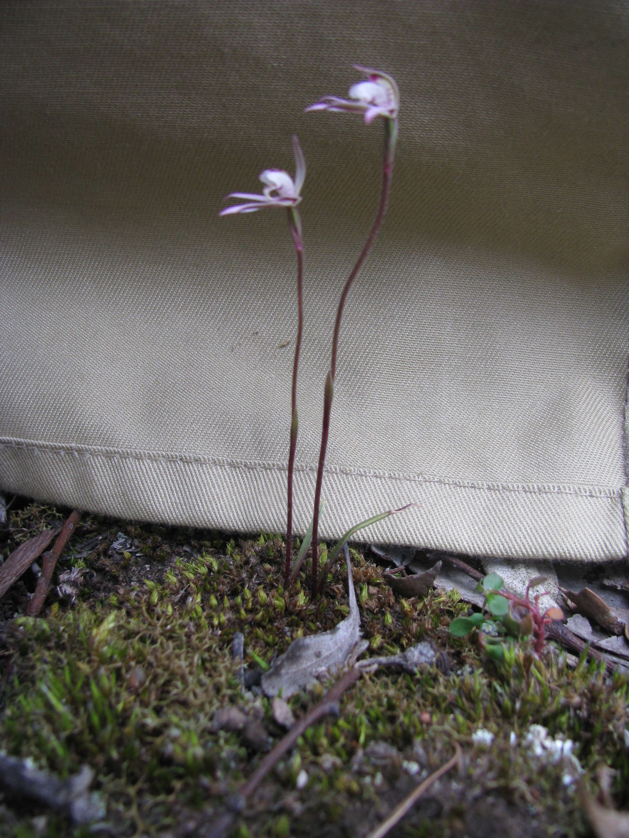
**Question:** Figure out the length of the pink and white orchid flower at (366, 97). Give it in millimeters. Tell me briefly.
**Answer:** Roughly 23 millimeters at its longest.

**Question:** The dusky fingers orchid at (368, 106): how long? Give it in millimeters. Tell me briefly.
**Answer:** Looks like 128 millimeters.

